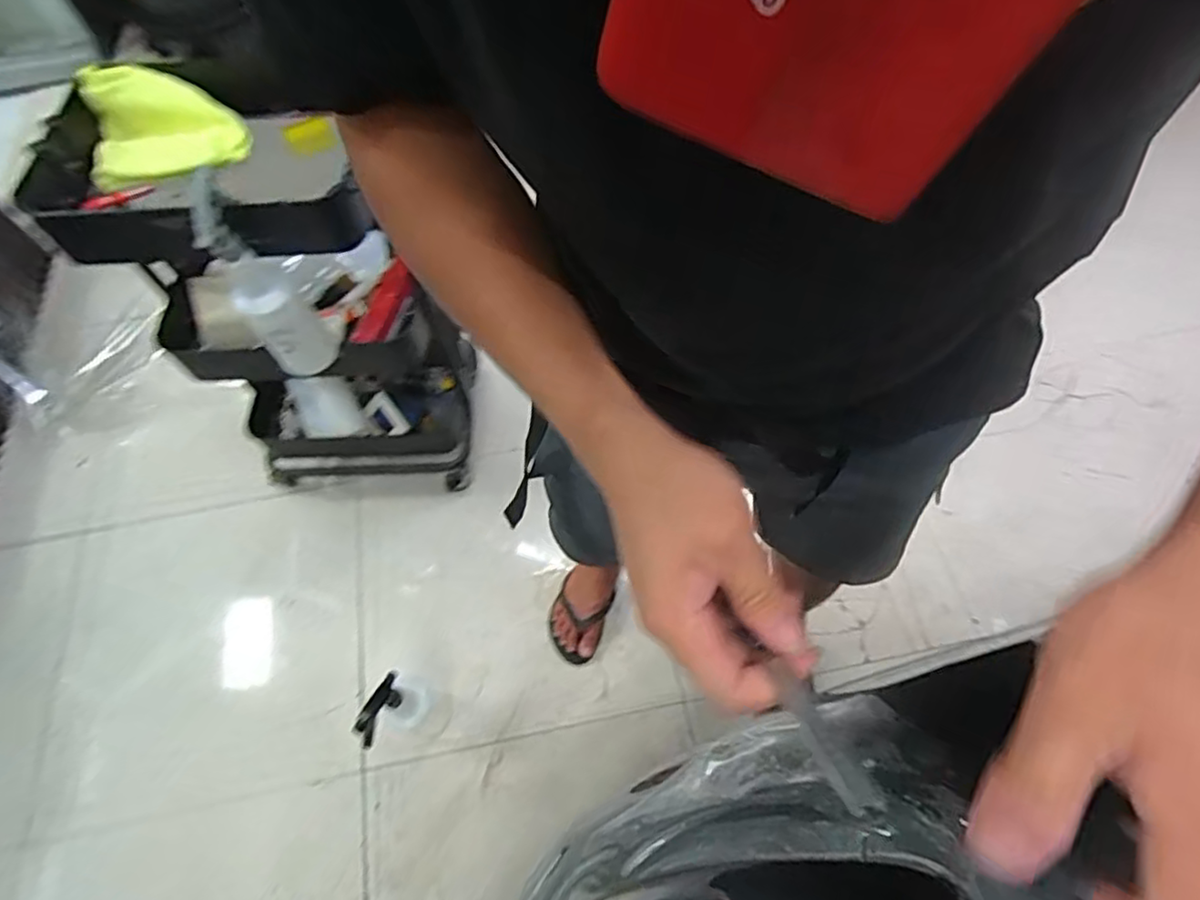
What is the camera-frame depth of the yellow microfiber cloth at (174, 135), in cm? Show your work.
Opposite edges: (96, 145), (252, 145)
Real span across the line of sight ~ 22.0 cm
Span in pixels = 252 - 96 = 156 px
Focal length ~ 650 px
Distance from the camera = focal length * real span / span in pixels = 650 * 22.0 / 156 = 91.7 cm
